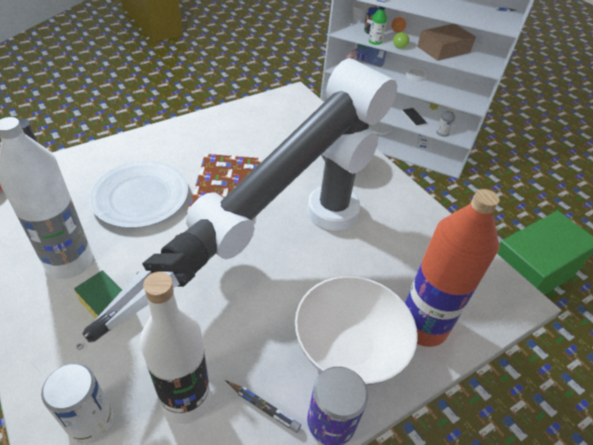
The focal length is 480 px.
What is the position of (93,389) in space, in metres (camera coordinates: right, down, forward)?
(-0.263, 0.216, 0.607)

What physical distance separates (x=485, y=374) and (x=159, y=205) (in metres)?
1.401

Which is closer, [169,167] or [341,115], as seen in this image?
[341,115]

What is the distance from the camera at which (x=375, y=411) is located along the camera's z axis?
73.6 centimetres

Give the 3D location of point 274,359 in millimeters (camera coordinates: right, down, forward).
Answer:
(-36, 225, 782)

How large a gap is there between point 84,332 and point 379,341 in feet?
1.531

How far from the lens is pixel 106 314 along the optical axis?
0.658m

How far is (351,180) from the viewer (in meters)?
0.926

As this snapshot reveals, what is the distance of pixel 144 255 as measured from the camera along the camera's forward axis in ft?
2.983

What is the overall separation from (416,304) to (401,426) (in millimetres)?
1047

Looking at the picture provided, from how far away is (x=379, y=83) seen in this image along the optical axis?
776 mm

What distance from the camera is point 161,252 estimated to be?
758mm

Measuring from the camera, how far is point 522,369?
71.44 inches

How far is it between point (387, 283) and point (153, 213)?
0.494 meters

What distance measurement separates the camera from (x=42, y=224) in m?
0.755

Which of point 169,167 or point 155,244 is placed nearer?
point 155,244
